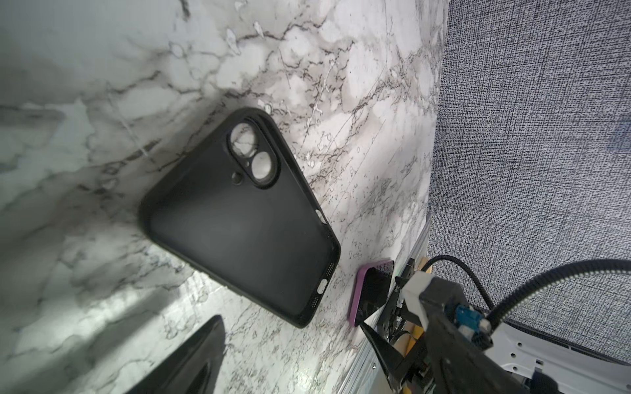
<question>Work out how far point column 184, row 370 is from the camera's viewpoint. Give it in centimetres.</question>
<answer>Around 6.7 cm</answer>
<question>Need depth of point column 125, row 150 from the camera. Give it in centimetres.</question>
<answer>Around 7.9 cm</answer>
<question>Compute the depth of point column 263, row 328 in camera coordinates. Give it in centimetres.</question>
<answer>Around 15.2 cm</answer>
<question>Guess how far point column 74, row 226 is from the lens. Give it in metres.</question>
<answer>Around 0.072 m</answer>
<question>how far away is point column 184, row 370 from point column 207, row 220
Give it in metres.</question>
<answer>Around 0.059 m</answer>
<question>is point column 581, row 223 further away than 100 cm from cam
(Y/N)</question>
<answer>N</answer>
